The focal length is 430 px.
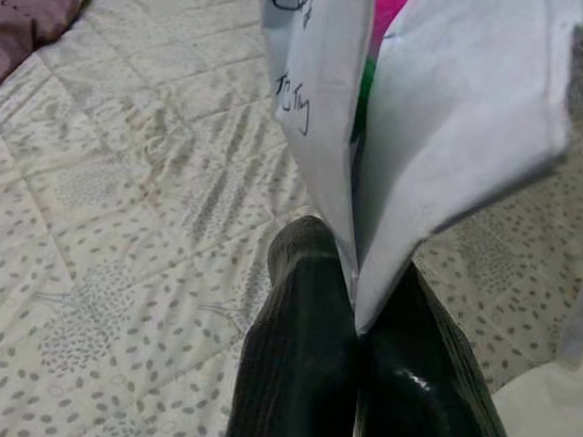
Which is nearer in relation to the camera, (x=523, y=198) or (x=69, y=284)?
(x=69, y=284)

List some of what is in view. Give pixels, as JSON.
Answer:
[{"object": "white wrapper", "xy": [433, 127]}]

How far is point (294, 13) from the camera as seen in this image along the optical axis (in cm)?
8.1

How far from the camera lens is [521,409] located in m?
0.309

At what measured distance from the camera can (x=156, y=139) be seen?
54.2 cm

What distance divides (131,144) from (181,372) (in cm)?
29.6

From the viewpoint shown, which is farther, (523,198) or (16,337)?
(523,198)

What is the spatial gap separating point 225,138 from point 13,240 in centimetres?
25.3

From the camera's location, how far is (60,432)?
0.324 m

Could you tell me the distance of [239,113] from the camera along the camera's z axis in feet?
1.921

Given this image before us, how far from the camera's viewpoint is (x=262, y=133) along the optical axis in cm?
56.3

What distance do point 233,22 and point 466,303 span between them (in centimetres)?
59.1

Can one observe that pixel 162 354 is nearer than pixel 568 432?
No

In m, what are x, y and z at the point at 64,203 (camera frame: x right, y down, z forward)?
(-0.240, -0.016, 0.467)

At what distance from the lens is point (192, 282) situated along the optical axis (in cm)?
41.3

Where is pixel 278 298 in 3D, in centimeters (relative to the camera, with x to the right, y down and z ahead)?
(-0.2, 1.2, 6.6)

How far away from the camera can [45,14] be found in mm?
668

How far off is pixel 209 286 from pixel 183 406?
109mm
